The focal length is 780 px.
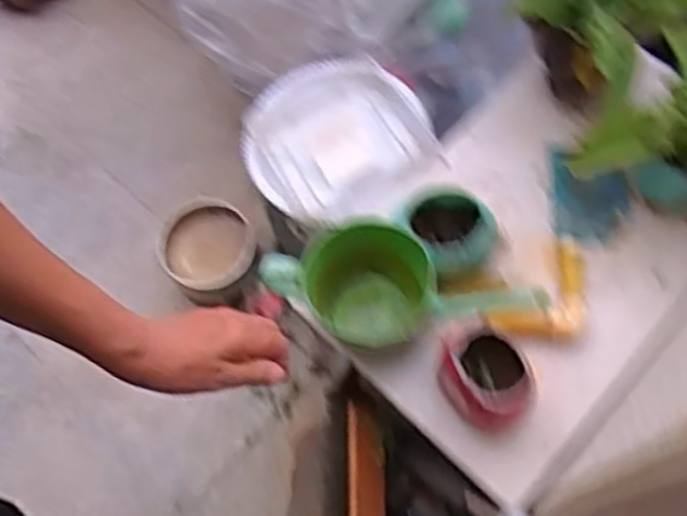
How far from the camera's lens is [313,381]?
1.265 meters

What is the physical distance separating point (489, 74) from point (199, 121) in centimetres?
56.6

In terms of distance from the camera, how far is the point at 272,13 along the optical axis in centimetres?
111.3

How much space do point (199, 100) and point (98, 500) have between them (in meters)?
0.726

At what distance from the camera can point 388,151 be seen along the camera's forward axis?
105.6cm

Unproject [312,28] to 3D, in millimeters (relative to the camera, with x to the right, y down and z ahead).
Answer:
(-45, -332, 1102)

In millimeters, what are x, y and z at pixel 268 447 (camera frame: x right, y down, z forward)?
(-116, 294, 1244)

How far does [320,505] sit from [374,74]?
0.649 m

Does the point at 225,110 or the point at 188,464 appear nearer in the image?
the point at 188,464

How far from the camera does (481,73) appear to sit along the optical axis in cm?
125.1

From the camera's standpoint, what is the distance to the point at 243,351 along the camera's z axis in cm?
59.8

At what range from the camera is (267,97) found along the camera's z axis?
1121 mm

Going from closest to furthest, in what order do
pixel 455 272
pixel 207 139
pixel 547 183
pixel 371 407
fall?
pixel 455 272 → pixel 547 183 → pixel 371 407 → pixel 207 139

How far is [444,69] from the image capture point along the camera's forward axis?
4.026ft

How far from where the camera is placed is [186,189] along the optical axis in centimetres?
141.5

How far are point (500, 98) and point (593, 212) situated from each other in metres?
0.221

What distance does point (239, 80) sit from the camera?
120.9cm

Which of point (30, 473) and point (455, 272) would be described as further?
point (30, 473)

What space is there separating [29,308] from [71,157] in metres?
1.044

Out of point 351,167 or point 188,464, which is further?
point 188,464

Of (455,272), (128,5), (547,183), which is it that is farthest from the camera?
(128,5)

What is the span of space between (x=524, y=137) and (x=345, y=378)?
0.428m

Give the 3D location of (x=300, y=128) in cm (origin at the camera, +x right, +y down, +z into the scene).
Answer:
(-6.1, -18.4, 109.2)
